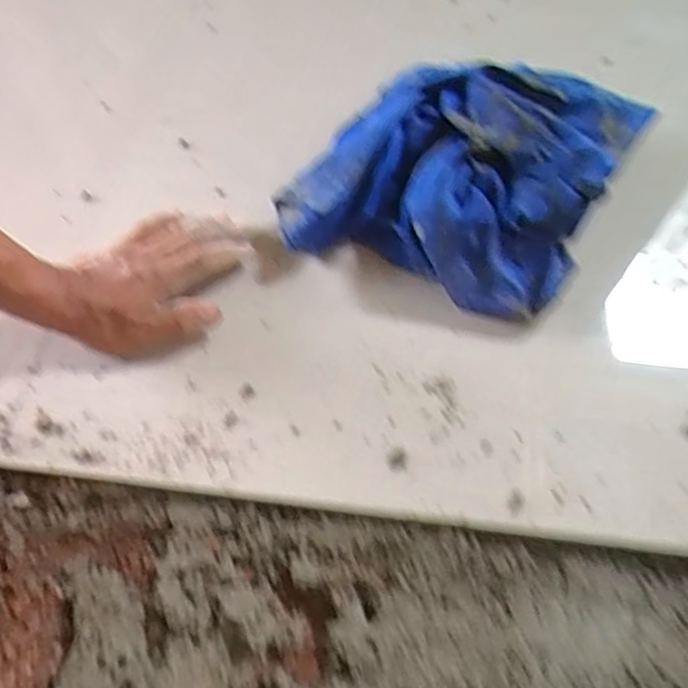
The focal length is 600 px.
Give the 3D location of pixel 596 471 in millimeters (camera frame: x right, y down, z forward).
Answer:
(167, 84, 397)

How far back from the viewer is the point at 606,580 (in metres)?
0.38

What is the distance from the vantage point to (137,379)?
431 mm

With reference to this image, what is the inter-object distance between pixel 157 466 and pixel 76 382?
0.09 m

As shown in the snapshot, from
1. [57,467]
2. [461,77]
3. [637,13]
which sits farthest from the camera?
[637,13]

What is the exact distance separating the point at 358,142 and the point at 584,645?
38.4 centimetres

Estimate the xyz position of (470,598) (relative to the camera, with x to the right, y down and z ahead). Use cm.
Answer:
(7.9, 15.9, 37.5)

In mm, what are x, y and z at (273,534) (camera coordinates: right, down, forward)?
(-46, 124, 392)

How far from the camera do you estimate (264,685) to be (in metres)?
0.36

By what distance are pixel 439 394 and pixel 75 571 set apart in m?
0.27

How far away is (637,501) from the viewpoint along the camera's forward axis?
388 mm

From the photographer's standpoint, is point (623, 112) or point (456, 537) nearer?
point (456, 537)

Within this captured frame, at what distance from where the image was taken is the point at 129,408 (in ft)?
1.38

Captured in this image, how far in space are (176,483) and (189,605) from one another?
0.07 m

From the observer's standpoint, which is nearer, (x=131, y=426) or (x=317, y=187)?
(x=131, y=426)

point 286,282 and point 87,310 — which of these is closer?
point 87,310

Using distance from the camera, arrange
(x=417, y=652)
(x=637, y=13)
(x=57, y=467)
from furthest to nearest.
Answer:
(x=637, y=13) > (x=57, y=467) > (x=417, y=652)

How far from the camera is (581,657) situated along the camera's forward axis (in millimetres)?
352

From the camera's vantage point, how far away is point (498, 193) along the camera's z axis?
17.13 inches

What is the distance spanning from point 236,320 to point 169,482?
0.13m

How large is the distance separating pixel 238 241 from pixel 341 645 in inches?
11.63

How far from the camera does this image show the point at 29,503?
0.41 m

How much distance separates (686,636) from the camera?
0.37 metres
